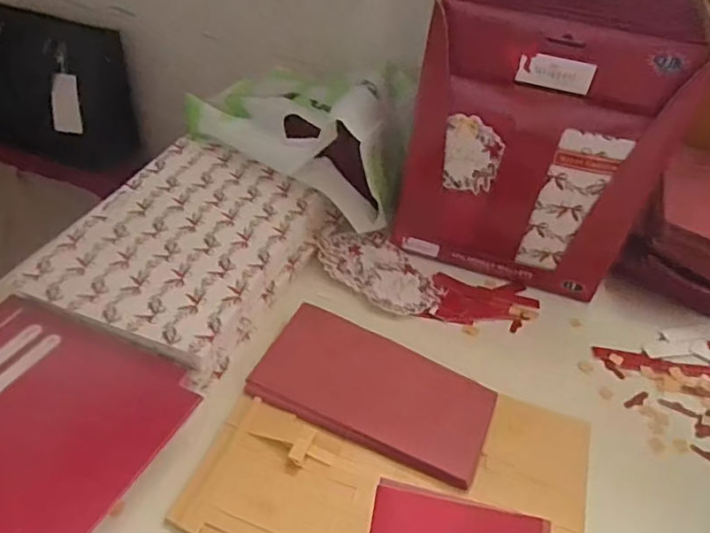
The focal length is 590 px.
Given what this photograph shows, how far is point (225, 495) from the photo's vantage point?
383mm

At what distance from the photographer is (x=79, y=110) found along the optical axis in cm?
88.4

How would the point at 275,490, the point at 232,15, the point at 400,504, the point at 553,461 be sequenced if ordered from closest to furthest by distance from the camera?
the point at 400,504 → the point at 275,490 → the point at 553,461 → the point at 232,15

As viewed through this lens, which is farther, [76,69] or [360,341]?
[76,69]

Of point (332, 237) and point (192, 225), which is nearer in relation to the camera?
point (192, 225)

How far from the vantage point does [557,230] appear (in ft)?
1.76

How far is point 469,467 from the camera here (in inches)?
16.43

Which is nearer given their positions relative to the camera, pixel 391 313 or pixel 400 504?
pixel 400 504

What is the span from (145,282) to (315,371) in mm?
155

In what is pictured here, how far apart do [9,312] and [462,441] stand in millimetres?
368

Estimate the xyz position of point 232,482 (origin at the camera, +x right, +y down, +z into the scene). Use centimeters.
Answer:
(-8.3, 14.6, 39.1)

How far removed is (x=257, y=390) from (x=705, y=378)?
378mm

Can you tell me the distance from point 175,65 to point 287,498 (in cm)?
72.2

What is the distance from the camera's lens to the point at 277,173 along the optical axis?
0.61 metres

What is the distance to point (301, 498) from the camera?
0.39 meters

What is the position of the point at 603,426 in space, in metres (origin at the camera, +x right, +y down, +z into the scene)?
(0.194, 0.126, 0.467)

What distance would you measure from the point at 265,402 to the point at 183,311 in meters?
0.10

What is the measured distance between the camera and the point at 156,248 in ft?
1.65

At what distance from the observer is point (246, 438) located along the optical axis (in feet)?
1.37

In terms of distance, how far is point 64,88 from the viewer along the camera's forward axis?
0.86 metres

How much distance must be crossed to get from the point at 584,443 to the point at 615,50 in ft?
0.96

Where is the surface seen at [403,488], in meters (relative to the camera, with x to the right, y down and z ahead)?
(0.025, 0.117, 0.310)

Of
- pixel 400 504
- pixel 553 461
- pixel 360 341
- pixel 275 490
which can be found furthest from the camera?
pixel 360 341
